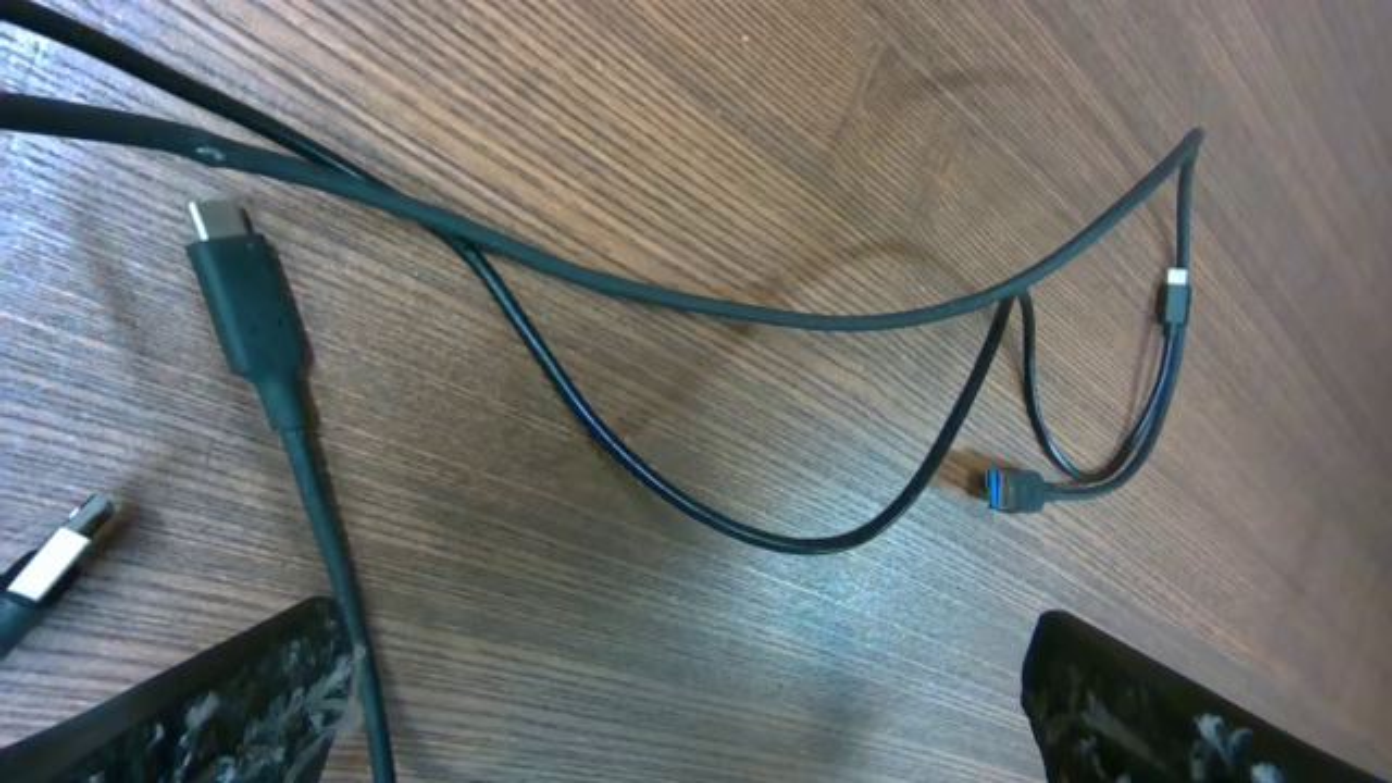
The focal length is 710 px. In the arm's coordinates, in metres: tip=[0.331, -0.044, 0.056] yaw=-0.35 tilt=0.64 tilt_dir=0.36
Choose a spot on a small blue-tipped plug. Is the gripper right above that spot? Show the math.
Small blue-tipped plug: at (999, 483)
Going straight down, the gripper lands at: (534, 525)
Offset right in the picture ≈ 0.152 m
Offset up in the picture ≈ -0.003 m
Picture right, in the arm's axes = (cos(yaw), sin(yaw)) = (cos(-0.35), sin(-0.35)) = (0.939, -0.343)
Picture up, in the arm's axes = (-sin(yaw), cos(yaw)) = (0.343, 0.939)
Move = offset right · picture right + offset up · picture up = 0.152 · (0.939, -0.343) + (-0.003) · (0.343, 0.939) = (0.142, -0.055) m
New position = tip + move = (0.331, -0.044) + (0.142, -0.055) = (0.473, -0.099) m
Length of the move = √(0.142² + (-0.055)²) = 0.152 m
Lined up (within 0.02 m)? 0.152 ≥ 0.02, so no
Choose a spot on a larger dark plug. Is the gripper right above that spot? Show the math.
Larger dark plug: at (240, 283)
Going straight down, the gripper lands at: (534, 525)
Offset right in the picture ≈ -0.054 m
Offset up in the picture ≈ 0.049 m
Picture right, in the arm's axes = (cos(yaw), sin(yaw)) = (cos(-0.35), sin(-0.35)) = (0.939, -0.343)
Picture up, in the arm's axes = (-sin(yaw), cos(yaw)) = (0.343, 0.939)
Move = offset right · picture right + offset up · picture up = -0.054 · (0.939, -0.343) + 0.049 · (0.343, 0.939) = (-0.034, 0.065) m
New position = tip + move = (0.331, -0.044) + (-0.034, 0.065) = (0.297, 0.021) m
Length of the move = √((-0.034)² + 0.065²) = 0.073 m
Lined up (within 0.02 m)? 0.073 ≥ 0.02, so no
